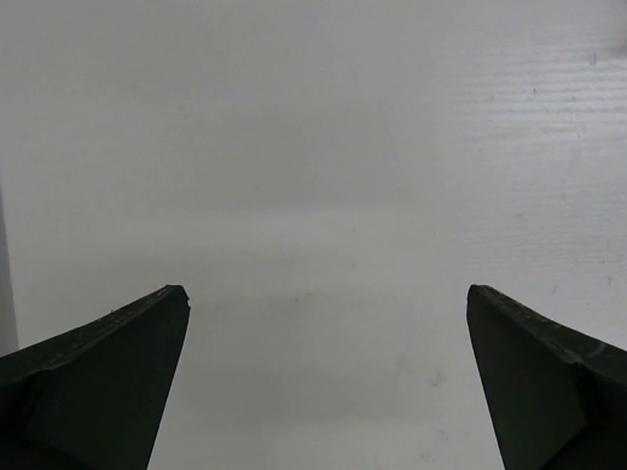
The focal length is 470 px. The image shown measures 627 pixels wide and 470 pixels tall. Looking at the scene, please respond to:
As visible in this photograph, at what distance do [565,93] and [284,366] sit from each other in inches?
8.92

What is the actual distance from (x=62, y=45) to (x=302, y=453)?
299 mm

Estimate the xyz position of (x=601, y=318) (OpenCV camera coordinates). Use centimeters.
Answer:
(16.2, 4.7, 25.4)

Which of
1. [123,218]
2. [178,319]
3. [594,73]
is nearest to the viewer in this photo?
[178,319]

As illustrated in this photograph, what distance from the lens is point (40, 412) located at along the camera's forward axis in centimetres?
8.2

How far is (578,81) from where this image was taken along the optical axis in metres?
0.25

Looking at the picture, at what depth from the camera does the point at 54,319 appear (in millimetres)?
325

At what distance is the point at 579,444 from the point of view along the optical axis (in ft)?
0.26

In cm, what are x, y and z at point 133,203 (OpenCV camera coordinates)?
(-11.3, -2.0, 30.6)

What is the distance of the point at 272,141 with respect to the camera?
284 mm

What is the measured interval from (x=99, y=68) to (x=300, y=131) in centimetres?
13.4

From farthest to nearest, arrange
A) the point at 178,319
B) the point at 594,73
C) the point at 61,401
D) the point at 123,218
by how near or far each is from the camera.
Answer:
1. the point at 123,218
2. the point at 594,73
3. the point at 178,319
4. the point at 61,401

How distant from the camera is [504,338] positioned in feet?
0.38

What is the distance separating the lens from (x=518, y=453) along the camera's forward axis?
10.5 centimetres

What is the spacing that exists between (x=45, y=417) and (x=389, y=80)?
0.24 meters

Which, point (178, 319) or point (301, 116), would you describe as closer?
point (178, 319)

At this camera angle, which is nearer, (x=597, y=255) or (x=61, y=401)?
(x=61, y=401)

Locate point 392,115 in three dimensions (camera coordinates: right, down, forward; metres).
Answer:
(0.045, -0.068, 0.268)

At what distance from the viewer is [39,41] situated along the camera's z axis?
12.15 inches

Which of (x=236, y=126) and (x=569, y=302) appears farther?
(x=236, y=126)

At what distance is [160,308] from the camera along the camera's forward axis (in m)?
0.13

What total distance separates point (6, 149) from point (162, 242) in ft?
0.40

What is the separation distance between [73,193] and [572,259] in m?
0.31
